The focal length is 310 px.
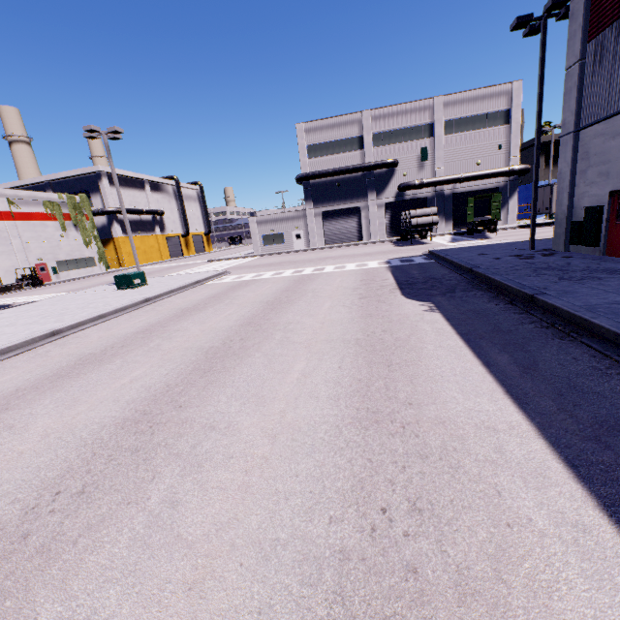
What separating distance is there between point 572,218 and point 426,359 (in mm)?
12992

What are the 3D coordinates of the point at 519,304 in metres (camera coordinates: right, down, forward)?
(5.49, -0.14, 8.11)

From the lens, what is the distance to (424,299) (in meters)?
9.98

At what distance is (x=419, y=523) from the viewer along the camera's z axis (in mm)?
2758

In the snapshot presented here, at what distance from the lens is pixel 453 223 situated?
126 ft

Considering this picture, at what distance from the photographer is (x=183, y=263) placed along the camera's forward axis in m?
45.4

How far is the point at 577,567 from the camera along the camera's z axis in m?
2.29

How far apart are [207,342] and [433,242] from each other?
1037 inches

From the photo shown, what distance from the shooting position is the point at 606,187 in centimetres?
1148

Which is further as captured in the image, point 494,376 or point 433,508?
point 494,376

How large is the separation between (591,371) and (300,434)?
4560 millimetres

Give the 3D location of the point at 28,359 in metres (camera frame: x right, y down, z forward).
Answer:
(-8.12, 1.44, 8.95)

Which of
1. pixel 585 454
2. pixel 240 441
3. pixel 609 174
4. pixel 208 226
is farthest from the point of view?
pixel 208 226

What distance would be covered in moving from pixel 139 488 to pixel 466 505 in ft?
11.4

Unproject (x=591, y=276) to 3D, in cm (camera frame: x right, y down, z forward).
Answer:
(836, -99, 921)

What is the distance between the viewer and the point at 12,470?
13.7 ft

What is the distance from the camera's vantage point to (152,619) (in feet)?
7.53

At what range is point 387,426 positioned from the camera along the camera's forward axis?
4098 mm

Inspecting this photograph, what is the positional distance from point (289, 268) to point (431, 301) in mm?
14643

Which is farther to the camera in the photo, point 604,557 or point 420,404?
point 420,404

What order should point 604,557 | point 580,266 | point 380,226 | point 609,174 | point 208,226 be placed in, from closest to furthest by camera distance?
point 604,557 → point 580,266 → point 609,174 → point 380,226 → point 208,226

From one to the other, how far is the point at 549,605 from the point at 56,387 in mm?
8540
